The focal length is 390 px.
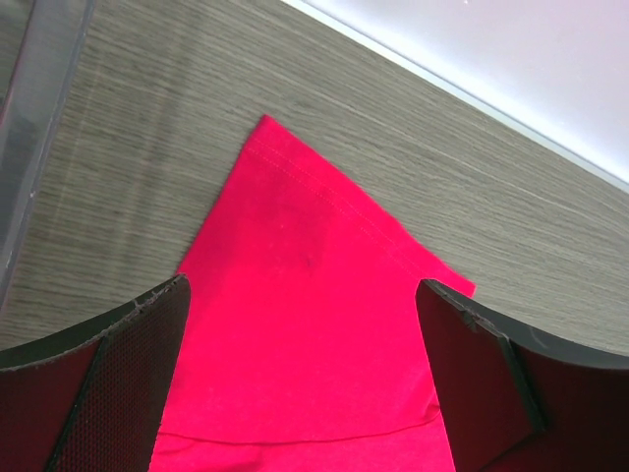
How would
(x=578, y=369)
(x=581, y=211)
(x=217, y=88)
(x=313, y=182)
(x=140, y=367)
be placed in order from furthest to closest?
(x=581, y=211) > (x=313, y=182) > (x=217, y=88) > (x=140, y=367) > (x=578, y=369)

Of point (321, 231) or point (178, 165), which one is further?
point (321, 231)

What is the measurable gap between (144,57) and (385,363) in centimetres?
22.9

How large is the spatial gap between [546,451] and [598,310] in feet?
1.14

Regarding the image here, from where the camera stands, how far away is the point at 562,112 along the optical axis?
0.915 feet

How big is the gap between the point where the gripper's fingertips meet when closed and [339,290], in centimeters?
9.6

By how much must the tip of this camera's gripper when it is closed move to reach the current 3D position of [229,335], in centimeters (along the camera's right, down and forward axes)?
(-4.5, 3.6, 6.7)

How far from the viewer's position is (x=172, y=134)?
20.1 cm

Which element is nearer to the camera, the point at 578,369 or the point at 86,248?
the point at 578,369

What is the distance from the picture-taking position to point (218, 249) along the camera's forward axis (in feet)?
0.70

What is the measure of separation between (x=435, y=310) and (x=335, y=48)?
0.18 metres

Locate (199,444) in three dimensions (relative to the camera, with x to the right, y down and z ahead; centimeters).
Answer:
(-6.3, 11.2, 20.8)

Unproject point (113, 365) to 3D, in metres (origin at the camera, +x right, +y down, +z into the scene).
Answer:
(-0.047, 0.030, 0.089)

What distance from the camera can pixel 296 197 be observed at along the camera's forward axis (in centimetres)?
22.7

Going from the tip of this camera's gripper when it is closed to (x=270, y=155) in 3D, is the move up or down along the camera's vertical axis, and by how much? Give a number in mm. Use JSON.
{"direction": "up", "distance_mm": 65}

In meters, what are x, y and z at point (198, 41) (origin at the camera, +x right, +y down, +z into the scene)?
(-0.063, -0.105, 0.204)

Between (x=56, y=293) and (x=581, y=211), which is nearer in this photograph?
(x=56, y=293)

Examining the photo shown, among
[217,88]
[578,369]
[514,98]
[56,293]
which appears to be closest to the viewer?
[578,369]

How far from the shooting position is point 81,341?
0.274 feet

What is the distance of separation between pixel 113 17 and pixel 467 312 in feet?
0.69

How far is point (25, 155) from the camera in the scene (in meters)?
0.17

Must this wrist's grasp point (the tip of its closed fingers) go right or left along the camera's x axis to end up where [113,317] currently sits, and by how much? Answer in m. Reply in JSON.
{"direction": "left", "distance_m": 0.050}

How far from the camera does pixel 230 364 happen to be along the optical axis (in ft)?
0.71

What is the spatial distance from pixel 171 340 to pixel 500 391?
98 mm

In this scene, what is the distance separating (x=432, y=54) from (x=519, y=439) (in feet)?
0.79

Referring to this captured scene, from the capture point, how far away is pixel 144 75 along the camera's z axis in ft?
0.64

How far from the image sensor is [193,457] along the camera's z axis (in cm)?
20.7
